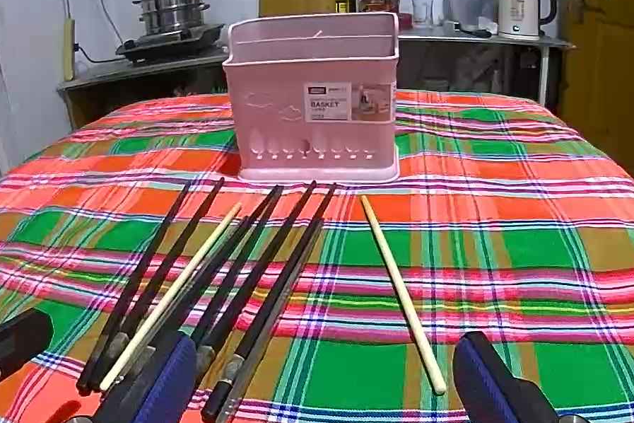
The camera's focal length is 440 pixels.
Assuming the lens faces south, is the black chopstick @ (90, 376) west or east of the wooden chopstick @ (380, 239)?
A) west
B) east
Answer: B
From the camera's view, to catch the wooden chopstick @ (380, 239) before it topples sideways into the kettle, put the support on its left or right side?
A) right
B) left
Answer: A
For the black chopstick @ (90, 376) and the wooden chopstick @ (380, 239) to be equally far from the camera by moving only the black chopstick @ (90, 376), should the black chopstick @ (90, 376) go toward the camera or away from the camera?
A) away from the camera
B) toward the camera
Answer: A
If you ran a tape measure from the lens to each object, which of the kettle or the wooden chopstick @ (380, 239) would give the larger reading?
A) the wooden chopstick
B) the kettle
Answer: B
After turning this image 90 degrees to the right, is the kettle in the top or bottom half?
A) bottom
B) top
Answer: A
